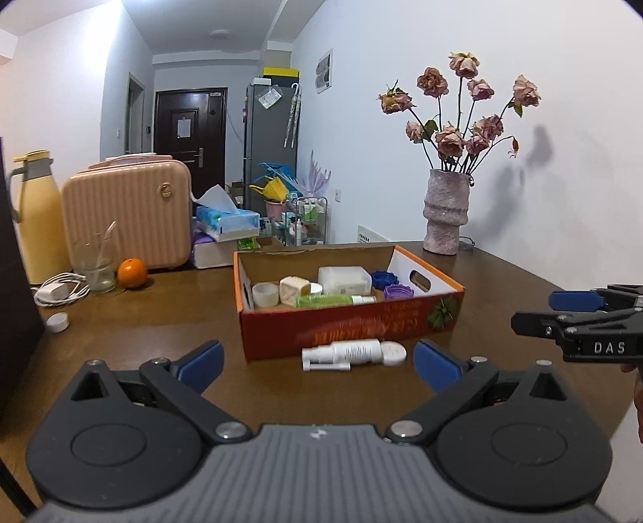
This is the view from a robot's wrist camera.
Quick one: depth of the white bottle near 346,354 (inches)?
I'd say 13.6in.
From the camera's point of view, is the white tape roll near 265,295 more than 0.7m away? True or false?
False
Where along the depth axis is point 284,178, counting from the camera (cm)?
About 263.8cm.
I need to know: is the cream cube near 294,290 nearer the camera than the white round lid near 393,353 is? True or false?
False
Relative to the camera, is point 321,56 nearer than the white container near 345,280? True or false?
False
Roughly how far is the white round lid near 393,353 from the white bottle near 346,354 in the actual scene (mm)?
~68mm
